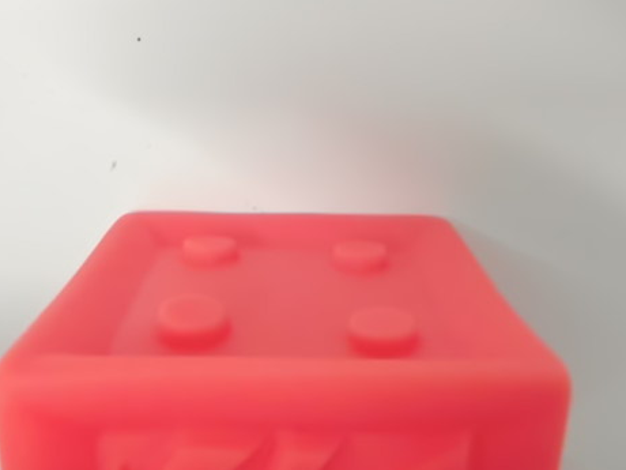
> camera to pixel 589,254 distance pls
11.8 centimetres
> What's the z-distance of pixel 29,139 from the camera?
10.9 centimetres
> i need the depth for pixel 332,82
10.8 centimetres
